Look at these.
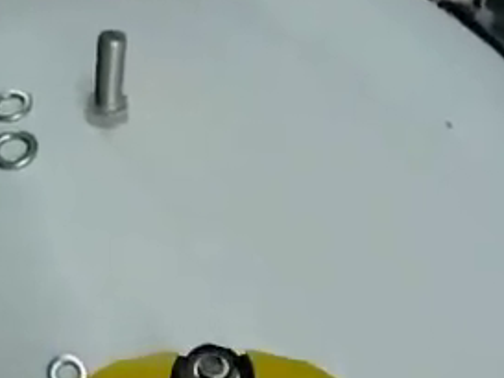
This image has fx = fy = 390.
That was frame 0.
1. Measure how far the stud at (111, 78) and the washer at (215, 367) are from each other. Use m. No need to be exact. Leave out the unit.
0.20
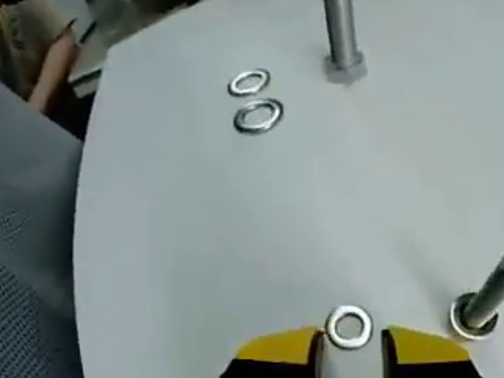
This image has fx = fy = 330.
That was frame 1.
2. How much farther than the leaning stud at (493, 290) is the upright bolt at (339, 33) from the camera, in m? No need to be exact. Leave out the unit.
0.13
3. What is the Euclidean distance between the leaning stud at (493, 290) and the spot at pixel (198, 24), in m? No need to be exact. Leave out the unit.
0.45
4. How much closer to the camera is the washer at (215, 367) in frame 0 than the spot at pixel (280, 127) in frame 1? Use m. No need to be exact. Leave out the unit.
0.10
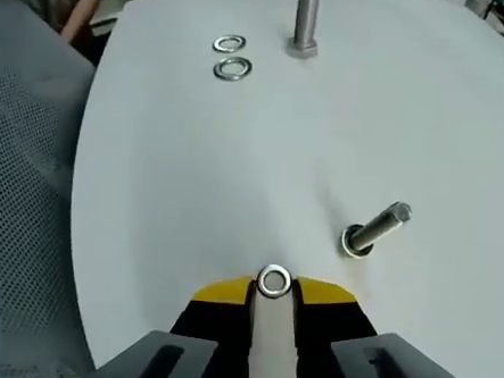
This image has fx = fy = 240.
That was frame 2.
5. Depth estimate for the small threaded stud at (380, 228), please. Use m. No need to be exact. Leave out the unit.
0.09
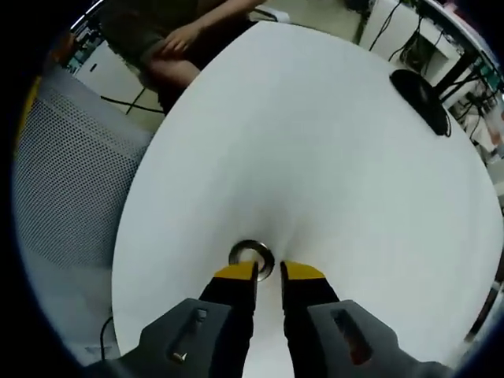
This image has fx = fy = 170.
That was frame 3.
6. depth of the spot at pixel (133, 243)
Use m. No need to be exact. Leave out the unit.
0.14
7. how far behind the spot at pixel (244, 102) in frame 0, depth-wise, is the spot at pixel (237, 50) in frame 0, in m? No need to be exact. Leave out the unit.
0.06
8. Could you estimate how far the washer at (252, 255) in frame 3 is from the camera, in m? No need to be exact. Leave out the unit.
0.12
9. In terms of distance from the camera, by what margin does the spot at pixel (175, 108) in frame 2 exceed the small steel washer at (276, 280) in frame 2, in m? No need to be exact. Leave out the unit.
0.06
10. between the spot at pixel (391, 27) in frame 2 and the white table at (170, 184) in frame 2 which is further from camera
spot at pixel (391, 27) in frame 2
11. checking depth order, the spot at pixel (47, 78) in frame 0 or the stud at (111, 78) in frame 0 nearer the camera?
stud at (111, 78) in frame 0
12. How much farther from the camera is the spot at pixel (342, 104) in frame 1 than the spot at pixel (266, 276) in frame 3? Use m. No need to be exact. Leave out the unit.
0.09
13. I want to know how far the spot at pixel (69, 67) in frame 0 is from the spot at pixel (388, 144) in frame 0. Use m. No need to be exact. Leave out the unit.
0.30
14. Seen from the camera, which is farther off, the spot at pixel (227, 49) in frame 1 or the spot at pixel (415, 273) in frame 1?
spot at pixel (227, 49) in frame 1
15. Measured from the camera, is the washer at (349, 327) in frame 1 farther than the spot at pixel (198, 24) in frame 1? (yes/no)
no
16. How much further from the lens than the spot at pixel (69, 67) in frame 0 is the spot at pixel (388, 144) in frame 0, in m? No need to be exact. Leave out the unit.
0.06
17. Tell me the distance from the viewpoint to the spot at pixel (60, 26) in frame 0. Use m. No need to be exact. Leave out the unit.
0.34
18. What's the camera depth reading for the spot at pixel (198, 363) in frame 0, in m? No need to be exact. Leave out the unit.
0.12
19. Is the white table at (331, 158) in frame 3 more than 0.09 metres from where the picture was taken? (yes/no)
yes
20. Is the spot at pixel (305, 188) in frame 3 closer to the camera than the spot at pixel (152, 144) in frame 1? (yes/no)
yes
